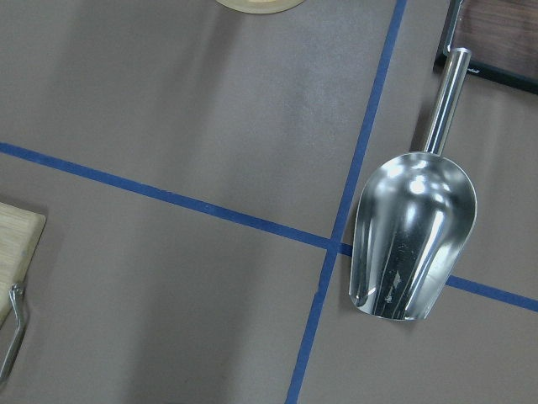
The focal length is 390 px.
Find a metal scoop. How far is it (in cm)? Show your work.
Pixel: (417, 205)
Opposite edges: (383, 165), (475, 209)
Apparent size = √((475 − 383)² + (209 − 165)²) = 102 px
Real size ≈ 8.2 cm
Depth = focal length × real size / apparent size = 390 × 8.2 / 102 = 31.4 cm
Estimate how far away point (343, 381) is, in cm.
34.1
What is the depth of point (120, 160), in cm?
36.5
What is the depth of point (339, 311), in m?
0.349
